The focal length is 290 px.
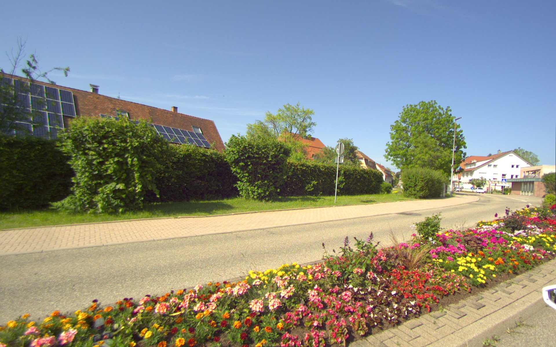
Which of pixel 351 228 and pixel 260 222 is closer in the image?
pixel 351 228

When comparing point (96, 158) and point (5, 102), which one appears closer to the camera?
point (96, 158)

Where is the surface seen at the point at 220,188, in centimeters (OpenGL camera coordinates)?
(-299, -63, -1437)

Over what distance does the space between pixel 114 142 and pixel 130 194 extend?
5.50 feet

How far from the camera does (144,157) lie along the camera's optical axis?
8.97 metres

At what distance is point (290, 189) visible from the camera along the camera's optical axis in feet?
57.6

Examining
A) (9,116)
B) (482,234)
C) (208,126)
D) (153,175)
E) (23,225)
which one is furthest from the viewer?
(208,126)

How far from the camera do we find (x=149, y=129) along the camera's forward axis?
9.06 m

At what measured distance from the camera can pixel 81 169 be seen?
28.1 ft

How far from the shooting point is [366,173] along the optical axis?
2387 centimetres

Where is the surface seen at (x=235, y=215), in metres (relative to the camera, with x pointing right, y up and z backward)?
(-1.54, -1.34, -9.88)

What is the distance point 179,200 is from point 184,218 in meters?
3.65

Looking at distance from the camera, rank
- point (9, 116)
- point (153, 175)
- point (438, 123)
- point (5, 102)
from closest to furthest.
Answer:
point (153, 175) → point (9, 116) → point (5, 102) → point (438, 123)

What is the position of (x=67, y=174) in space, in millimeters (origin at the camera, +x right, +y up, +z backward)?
(-7274, 45, -9752)

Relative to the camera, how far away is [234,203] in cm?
1194

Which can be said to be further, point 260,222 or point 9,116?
point 9,116

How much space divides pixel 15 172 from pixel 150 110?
2579cm

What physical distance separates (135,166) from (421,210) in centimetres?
1239

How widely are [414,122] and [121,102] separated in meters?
34.5

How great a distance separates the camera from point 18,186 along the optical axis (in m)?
8.91

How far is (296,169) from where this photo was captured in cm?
1777

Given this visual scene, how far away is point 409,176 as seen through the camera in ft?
68.1

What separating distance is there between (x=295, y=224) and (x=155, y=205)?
17.3 feet
